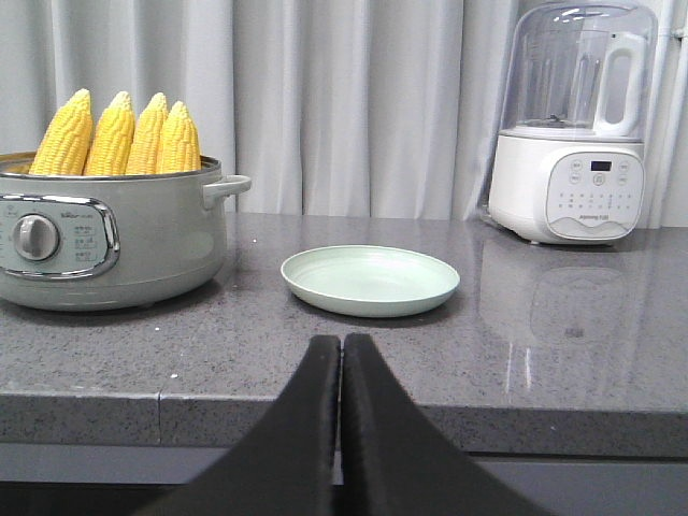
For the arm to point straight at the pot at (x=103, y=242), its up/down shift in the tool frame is 3.8 inches down.
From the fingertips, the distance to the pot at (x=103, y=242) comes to 15.9 inches.
